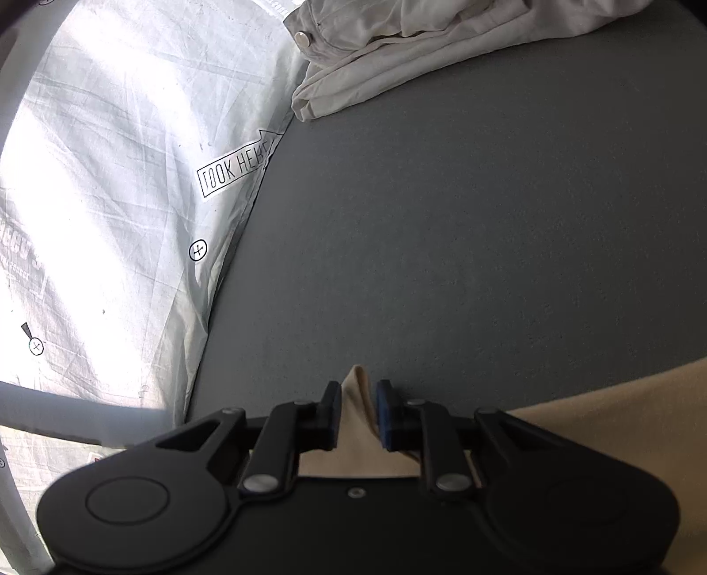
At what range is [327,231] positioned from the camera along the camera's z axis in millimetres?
241

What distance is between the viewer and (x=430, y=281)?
0.526 feet

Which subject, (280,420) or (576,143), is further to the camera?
(576,143)

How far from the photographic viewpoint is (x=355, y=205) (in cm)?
22.0

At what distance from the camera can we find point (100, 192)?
0.289 meters

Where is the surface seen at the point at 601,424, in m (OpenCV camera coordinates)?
(0.081, 0.040, 0.084)

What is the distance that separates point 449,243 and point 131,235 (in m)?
0.387

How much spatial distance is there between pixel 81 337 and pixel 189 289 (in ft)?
0.584

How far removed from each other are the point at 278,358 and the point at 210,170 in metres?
0.273

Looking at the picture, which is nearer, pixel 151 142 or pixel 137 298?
pixel 151 142

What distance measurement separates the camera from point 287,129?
0.365 m

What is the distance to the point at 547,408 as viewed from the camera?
0.328ft

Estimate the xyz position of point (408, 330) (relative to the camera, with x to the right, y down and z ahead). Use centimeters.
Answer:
(2.4, 1.2, 16.5)

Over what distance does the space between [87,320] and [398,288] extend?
413mm

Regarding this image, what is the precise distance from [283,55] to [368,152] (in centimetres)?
27.8

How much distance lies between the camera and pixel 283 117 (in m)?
0.366

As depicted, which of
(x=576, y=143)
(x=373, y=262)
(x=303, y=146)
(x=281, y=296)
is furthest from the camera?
(x=303, y=146)

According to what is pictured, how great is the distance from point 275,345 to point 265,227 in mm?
139

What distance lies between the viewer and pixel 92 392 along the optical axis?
353mm

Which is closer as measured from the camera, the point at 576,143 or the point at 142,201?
the point at 576,143

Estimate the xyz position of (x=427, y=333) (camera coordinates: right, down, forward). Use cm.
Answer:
(3.2, 1.3, 15.5)

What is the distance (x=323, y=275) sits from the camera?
232 mm

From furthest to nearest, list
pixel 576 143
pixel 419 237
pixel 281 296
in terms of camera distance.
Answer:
pixel 281 296
pixel 419 237
pixel 576 143
